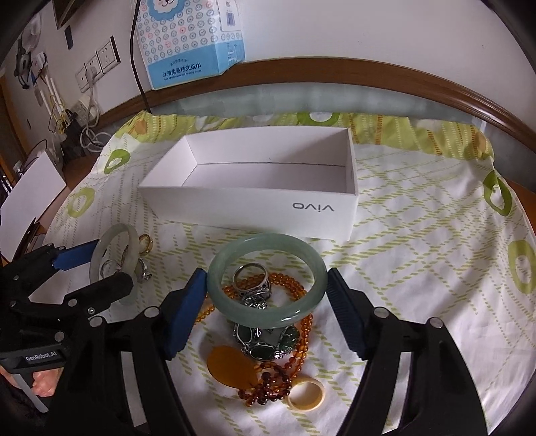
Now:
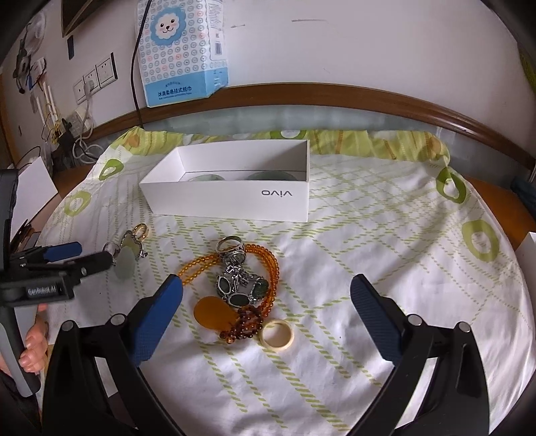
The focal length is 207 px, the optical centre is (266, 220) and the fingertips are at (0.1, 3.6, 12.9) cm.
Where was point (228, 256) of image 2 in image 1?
[249, 295]
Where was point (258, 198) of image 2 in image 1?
[287, 211]
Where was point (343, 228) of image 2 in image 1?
[391, 251]
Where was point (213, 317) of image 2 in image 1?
[230, 373]
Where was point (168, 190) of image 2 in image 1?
[172, 197]
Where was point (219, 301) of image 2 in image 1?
[238, 353]
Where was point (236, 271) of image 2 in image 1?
[259, 312]
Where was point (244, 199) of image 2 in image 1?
[270, 210]
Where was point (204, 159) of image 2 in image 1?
[219, 149]
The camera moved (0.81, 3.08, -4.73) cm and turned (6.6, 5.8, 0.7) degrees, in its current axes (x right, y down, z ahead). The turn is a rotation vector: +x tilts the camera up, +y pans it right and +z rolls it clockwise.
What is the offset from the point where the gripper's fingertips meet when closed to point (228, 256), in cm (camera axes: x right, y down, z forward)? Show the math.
Same point in image 1: (249, 295)
Lens distortion: small
With the camera's turn undone = (249, 295) rotated by (-6.6, -5.8, -0.7) degrees = (227, 325)
Shift in y = 325 - 256 = 69 px
Pixels from centre = 325 - 220 = 105 px
Depth = (focal length × move down - pixels from centre × move ahead) / shift = (207 × 3.08 - 105 × (-4.73)) / 69 = (637.56 - (-496.65)) / 69 = 1134.21 / 69 = 16.4 cm
Right of the camera = (x - centre x) × depth / focal length = (228 - 266) × 16.4 / 207 = -3.0 cm
Down from the camera = (y - centre y) × depth / focal length = (256 - 220) × 16.4 / 207 = 2.9 cm
Offset = (right, down, depth) - fingertips = (-3.0, 2.9, 16.4) - (0.1, 3.6, 12.9) = (-3.1, -0.7, 3.5) cm
Between the fingers? no
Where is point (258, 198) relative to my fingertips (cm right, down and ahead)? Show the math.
Same point in image 1: (287, 211)
Lens distortion: small
With the camera's turn undone = (287, 211) rotated by (-6.6, -5.8, -0.7) degrees = (266, 235)
Shift in y = 235 - 198 = 37 px
Pixels from centre = 235 - 220 = 15 px
Depth = (focal length × move down - pixels from centre × move ahead) / shift = (207 × 3.08 - 15 × (-4.73)) / 37 = (637.56 - (-70.95)) / 37 = 708.51 / 37 = 19.1 cm
Right of the camera = (x - centre x) × depth / focal length = (258 - 266) × 19.1 / 207 = -0.7 cm
Down from the camera = (y - centre y) × depth / focal length = (198 - 220) × 19.1 / 207 = -2.0 cm
Offset = (right, down, depth) - fingertips = (-0.7, -2.0, 19.1) - (0.1, 3.6, 12.9) = (-0.8, -5.6, 6.2) cm
Between the fingers? no
